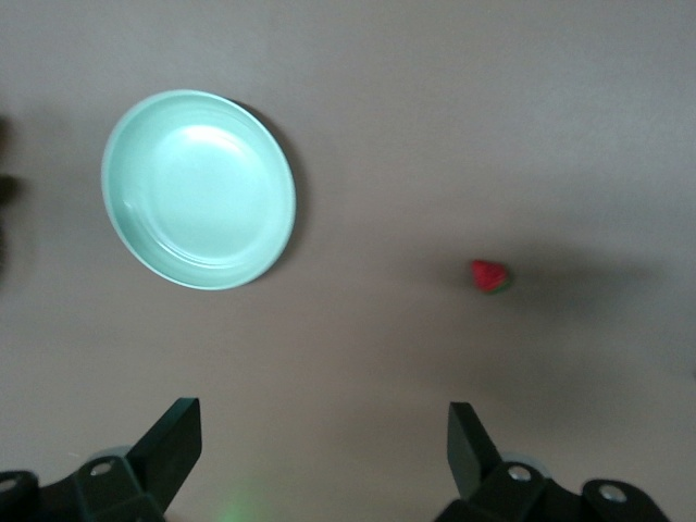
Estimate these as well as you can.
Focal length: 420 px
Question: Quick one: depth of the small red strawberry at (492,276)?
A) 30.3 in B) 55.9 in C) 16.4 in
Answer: C) 16.4 in

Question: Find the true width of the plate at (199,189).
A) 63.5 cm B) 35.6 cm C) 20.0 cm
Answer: C) 20.0 cm

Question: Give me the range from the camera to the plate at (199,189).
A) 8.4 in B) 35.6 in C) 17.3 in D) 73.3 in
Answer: C) 17.3 in

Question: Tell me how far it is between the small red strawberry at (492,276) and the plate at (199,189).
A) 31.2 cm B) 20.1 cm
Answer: A) 31.2 cm

